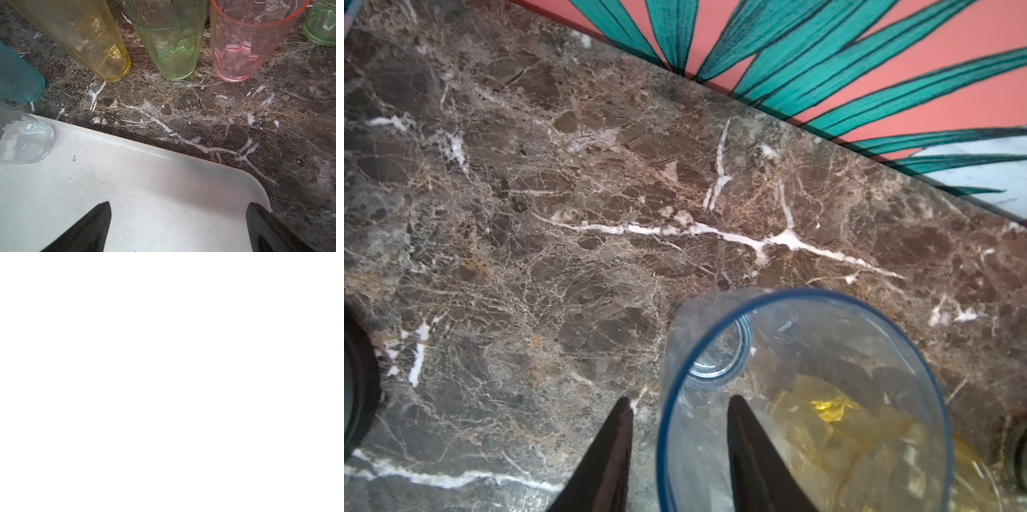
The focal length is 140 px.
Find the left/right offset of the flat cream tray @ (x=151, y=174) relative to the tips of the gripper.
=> For the flat cream tray @ (x=151, y=174): 30 millimeters left.
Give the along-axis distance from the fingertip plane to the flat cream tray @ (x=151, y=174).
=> Around 77 millimeters forward.
